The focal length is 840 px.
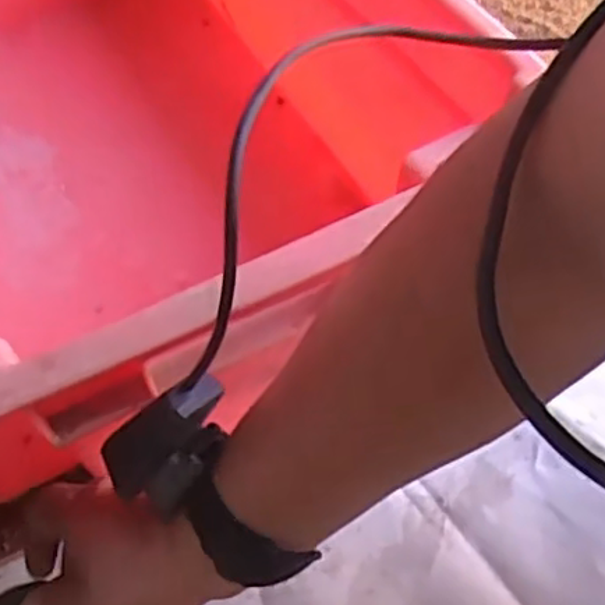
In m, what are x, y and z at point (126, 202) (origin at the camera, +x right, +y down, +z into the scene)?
(-0.135, -0.076, 0.636)

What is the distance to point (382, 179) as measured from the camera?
23.31 inches

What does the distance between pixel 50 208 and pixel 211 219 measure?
0.132 meters

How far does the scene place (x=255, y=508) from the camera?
0.354 metres

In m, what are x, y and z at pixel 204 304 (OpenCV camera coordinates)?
(-0.043, 0.001, 0.358)

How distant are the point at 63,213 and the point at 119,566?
0.341 m

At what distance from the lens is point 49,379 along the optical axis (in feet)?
1.120

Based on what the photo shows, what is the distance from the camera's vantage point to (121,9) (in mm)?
762

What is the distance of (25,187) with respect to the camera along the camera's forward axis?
661 mm

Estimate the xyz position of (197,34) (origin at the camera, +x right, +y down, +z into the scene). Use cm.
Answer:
(-9.5, -23.9, 74.8)

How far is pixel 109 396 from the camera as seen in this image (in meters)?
0.391

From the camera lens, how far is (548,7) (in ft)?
2.521

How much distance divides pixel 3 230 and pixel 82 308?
4.02 inches

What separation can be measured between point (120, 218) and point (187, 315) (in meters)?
0.294

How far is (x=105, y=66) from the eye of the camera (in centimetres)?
72.4

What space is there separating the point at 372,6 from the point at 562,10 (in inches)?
12.25

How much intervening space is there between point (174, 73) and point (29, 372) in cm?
43.7

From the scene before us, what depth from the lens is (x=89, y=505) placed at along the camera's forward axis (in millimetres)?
409
